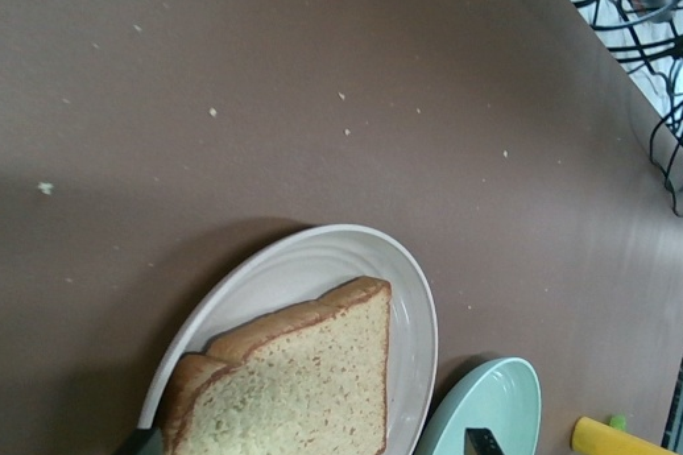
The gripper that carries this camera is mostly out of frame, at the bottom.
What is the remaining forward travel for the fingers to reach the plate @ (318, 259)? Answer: 10.6 cm along the approach axis.
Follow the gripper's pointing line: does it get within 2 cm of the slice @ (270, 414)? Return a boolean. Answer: False
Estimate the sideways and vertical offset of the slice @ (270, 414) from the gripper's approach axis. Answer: Go 2.7 cm left and 2.7 cm down.
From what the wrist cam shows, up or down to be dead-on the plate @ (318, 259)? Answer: Go up.
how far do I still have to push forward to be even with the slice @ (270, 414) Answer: 8.1 cm from the fingertips.
